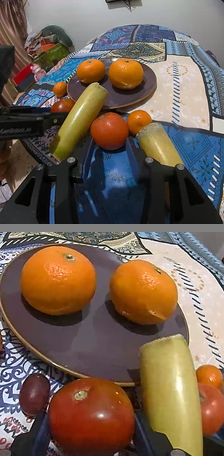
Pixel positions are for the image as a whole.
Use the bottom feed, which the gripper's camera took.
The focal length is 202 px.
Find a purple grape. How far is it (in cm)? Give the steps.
Pixel: (35, 394)
Endpoints: (27, 416), (42, 374)
Span in pixels = √((42 − 27)² + (416 − 374)²) = 45 px
Physical span ≈ 2.8 cm
Distance from the camera = focal length × physical span ÷ span in pixels = 202 × 2.8 ÷ 45 = 12.6 cm
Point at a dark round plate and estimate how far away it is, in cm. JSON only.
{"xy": [92, 347], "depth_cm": 16.4}
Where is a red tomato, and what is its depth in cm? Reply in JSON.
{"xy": [91, 417], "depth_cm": 9.5}
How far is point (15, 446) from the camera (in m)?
0.081
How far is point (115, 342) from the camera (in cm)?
17.6
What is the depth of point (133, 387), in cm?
14.7
